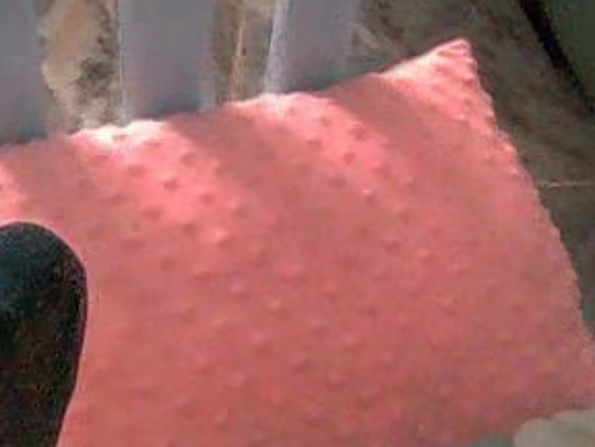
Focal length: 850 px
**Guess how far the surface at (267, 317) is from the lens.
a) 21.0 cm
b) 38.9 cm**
b

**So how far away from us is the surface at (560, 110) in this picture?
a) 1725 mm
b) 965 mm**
b

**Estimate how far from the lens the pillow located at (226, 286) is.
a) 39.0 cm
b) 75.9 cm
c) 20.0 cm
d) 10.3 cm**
a

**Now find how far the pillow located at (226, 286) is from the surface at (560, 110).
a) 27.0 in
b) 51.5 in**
a

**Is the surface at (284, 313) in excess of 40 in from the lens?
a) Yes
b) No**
b

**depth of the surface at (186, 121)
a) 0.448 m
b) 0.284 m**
a

